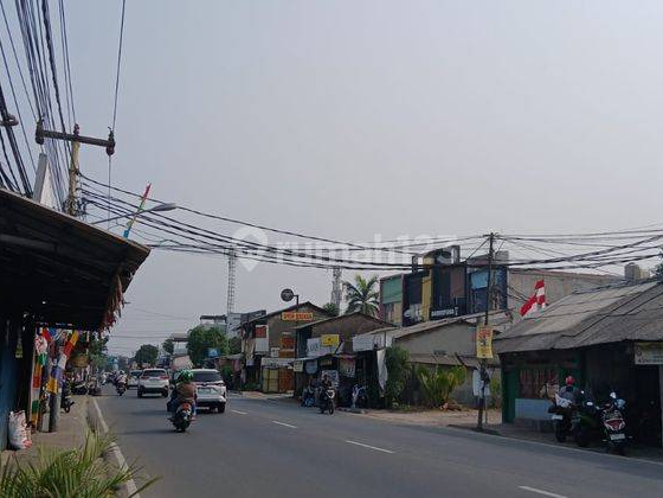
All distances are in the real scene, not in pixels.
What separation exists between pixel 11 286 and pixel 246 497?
4.30 m

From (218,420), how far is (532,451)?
471 inches

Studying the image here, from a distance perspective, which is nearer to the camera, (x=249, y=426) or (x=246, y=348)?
(x=249, y=426)

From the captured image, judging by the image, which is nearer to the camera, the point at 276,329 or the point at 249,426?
the point at 249,426

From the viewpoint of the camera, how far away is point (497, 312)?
46.6 metres

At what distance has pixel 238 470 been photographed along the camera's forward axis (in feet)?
46.9

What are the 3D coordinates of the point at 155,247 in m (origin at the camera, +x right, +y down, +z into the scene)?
(-4.98, -0.05, 23.27)

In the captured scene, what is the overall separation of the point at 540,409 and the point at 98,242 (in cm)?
2222

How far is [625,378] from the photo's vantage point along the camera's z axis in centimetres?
2376

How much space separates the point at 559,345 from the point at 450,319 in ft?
65.3

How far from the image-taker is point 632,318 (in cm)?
2281

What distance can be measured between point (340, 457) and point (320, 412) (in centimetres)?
1991

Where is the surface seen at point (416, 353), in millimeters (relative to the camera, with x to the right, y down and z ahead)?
(4292, 5311, 41405)

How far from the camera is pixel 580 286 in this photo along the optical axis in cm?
5440

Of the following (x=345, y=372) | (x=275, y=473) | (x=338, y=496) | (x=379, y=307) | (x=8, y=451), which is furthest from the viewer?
(x=379, y=307)

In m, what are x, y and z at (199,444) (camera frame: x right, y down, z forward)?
(-3.04, 4.49, 18.89)

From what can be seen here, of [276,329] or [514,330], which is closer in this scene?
[514,330]

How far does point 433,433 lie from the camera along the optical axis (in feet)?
78.8

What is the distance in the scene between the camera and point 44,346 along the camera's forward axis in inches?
834

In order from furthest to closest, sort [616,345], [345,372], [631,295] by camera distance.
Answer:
[345,372] > [631,295] > [616,345]

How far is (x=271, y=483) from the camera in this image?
12.7 meters

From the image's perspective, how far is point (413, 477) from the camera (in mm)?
13168

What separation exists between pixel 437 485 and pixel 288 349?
58283 mm
